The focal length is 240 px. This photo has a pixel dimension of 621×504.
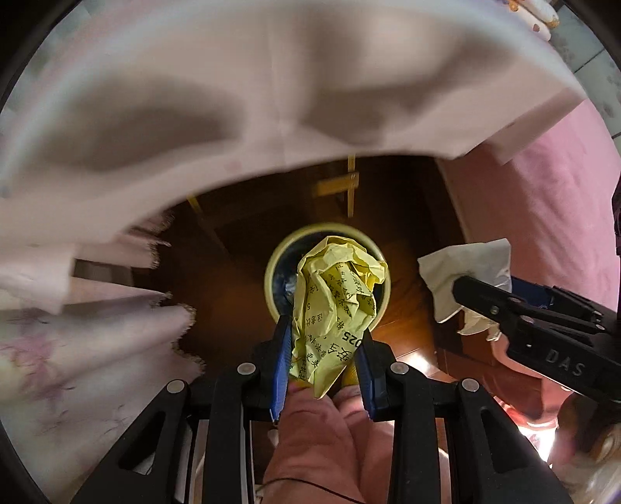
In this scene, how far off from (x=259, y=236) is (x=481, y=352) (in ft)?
2.215

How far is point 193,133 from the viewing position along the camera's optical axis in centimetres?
13.4

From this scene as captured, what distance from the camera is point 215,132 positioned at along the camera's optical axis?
5.56 inches

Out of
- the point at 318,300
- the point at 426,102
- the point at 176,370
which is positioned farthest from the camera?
the point at 176,370

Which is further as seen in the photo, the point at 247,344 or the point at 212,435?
the point at 247,344

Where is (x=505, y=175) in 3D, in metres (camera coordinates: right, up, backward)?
(0.312, 0.147, -0.277)

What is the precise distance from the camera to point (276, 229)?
686 millimetres

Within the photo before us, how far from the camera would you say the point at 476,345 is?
1.515 feet

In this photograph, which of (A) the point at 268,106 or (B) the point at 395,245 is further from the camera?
(B) the point at 395,245

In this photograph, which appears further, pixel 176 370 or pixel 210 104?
pixel 176 370

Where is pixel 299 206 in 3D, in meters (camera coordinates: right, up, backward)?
(-0.045, 0.172, -0.692)

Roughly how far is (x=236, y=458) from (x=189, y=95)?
0.168 metres

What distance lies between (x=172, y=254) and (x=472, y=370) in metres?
0.940

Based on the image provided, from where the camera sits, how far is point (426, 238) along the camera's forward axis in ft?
2.202

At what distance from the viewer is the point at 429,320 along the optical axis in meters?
0.645

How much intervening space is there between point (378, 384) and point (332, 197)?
25.99 inches

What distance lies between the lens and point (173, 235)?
2.222ft

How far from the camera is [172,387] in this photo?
0.207ft

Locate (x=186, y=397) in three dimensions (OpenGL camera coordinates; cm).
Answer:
(-4.2, -4.3, -6.1)

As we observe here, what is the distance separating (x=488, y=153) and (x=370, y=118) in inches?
11.35

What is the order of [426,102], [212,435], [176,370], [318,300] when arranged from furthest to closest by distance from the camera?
[176,370] > [426,102] > [318,300] > [212,435]

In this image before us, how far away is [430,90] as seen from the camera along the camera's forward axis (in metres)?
0.137

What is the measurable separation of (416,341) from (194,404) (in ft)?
2.277
